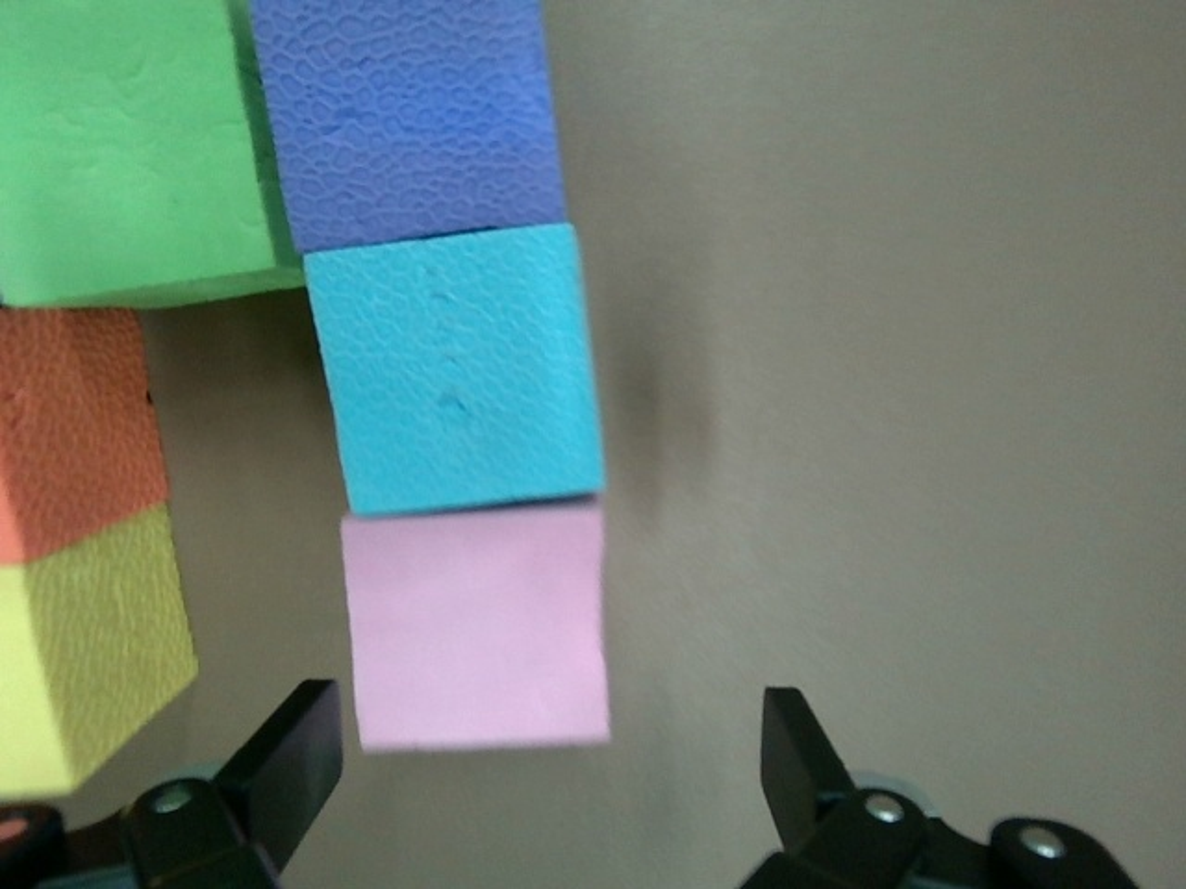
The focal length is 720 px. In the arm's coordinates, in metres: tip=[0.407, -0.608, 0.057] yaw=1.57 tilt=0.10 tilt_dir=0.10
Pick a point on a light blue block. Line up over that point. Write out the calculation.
Light blue block: pixel (460, 365)
Spot straight below the gripper: (553, 723)
Error right in the picture ≈ -0.018 m
Error up in the picture ≈ 0.081 m
Picture right, in the arm's axes = (cos(yaw), sin(yaw)) = (cos(1.57), sin(1.57)) = (0.001, 1.000)
Picture up, in the arm's axes = (-sin(yaw), cos(yaw)) = (-1.000, 0.001)
Move = error right × picture right + error up × picture up = -0.018 × (0.001, 1.000) + 0.081 × (-1.000, 0.001) = (-0.081, -0.018) m
Goal = tip + move = (0.407, -0.608) + (-0.081, -0.018) = (0.326, -0.626) m
Distance to move = √((-0.081)² + (-0.018)²) = 0.083 m
Lined up already (within 0.02 m)? 0.083 ≥ 0.02, so no
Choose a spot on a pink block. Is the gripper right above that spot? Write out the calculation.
Pink block: pixel (475, 628)
Spot straight below the gripper: (553, 723)
Error right in the picture ≈ -0.017 m
Error up in the picture ≈ 0.023 m
Picture right, in the arm's axes = (cos(yaw), sin(yaw)) = (cos(1.57), sin(1.57)) = (0.001, 1.000)
Picture up, in the arm's axes = (-sin(yaw), cos(yaw)) = (-1.000, 0.001)
Move = error right × picture right + error up × picture up = -0.017 × (0.001, 1.000) + 0.023 × (-1.000, 0.001) = (-0.023, -0.017) m
Goal = tip + move = (0.407, -0.608) + (-0.023, -0.017) = (0.384, -0.625) m
Distance to move = √((-0.023)² + (-0.017)²) = 0.029 m
Lined up (within 0.02 m)? 0.029 ≥ 0.02, so no
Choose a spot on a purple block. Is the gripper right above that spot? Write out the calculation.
Purple block: pixel (404, 115)
Spot straight below the gripper: (553, 723)
Error right in the picture ≈ -0.027 m
Error up in the picture ≈ 0.133 m
Picture right, in the arm's axes = (cos(yaw), sin(yaw)) = (cos(1.57), sin(1.57)) = (0.001, 1.000)
Picture up, in the arm's axes = (-sin(yaw), cos(yaw)) = (-1.000, 0.001)
Move = error right × picture right + error up × picture up = -0.027 × (0.001, 1.000) + 0.133 × (-1.000, 0.001) = (-0.133, -0.027) m
Goal = tip + move = (0.407, -0.608) + (-0.133, -0.027) = (0.274, -0.635) m
Distance to move = √((-0.133)² + (-0.027)²) = 0.136 m
Lined up (within 0.02 m)? 0.136 ≥ 0.02, so no
